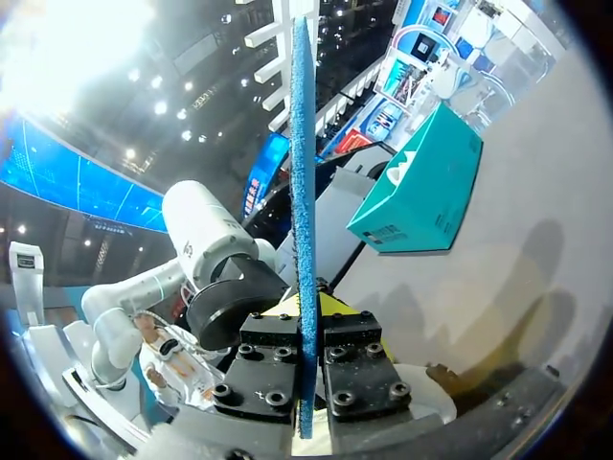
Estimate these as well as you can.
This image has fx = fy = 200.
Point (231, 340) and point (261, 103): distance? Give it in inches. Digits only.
265.5
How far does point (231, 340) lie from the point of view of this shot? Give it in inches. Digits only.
5.6
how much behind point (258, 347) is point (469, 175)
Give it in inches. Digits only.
9.2
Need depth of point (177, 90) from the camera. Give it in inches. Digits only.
133.3
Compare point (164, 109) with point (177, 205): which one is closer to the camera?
point (177, 205)
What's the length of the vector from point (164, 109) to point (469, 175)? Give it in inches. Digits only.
222.4
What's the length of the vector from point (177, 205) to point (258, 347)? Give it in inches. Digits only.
10.1
